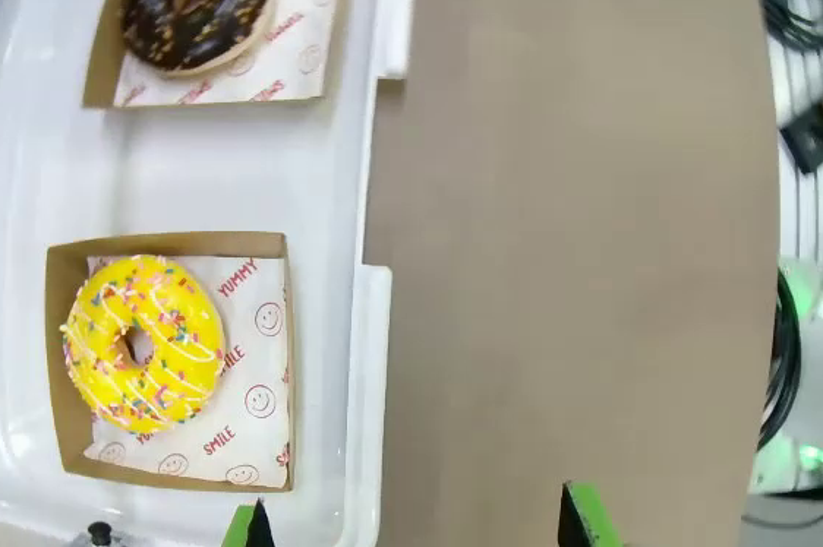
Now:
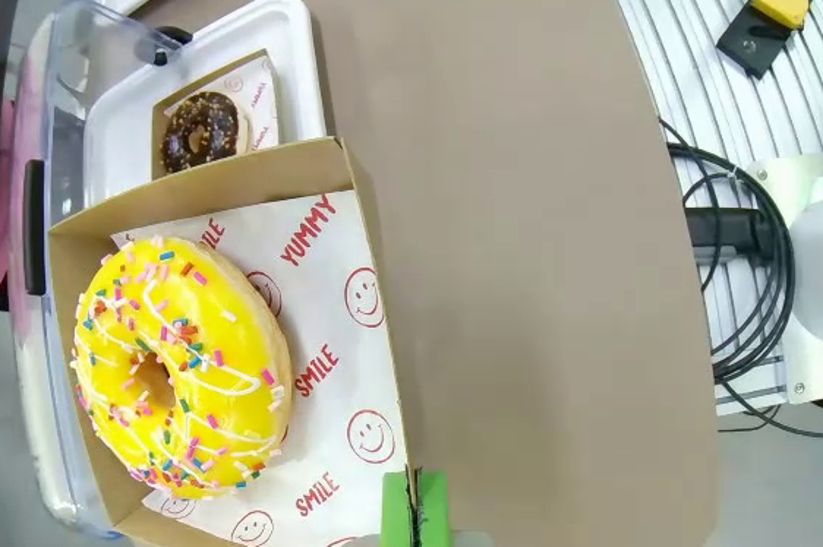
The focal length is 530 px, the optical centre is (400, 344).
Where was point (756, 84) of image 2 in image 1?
[799, 177]
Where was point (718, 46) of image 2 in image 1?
[783, 130]
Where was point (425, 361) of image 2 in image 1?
[462, 418]
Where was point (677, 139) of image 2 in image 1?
hidden
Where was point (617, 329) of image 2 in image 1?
[687, 425]
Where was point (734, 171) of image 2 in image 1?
hidden
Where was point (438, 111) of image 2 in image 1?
[562, 92]
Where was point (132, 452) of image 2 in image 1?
moved
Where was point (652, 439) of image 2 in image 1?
[681, 542]
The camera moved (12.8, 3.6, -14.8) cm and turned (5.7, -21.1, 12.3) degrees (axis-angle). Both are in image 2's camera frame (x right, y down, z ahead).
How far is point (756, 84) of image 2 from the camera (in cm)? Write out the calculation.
Match in image 1: (799, 177)
Lens distortion: too large to triangulate
Estimated depth ~ 41.9 cm
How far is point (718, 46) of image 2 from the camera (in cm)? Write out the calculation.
Match in image 1: (783, 130)
Lens distortion: too large to triangulate
Estimated depth ~ 42.4 cm
